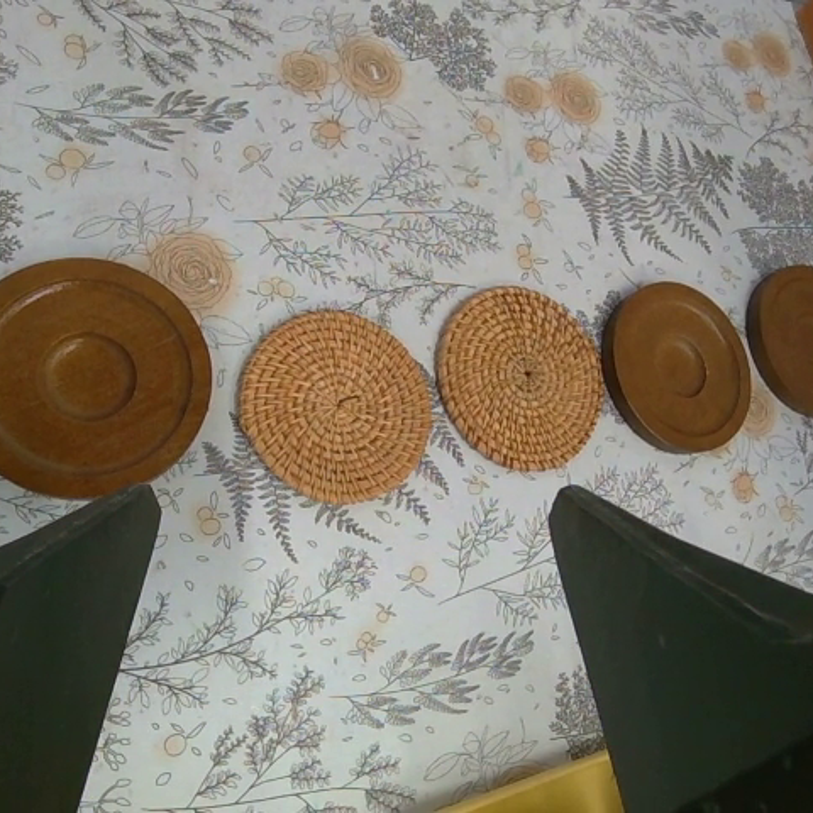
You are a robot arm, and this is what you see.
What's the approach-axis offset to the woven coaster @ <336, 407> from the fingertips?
Approximately 13.3 centimetres.
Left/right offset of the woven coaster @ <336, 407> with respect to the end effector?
From here, 1.2 centimetres to the left.
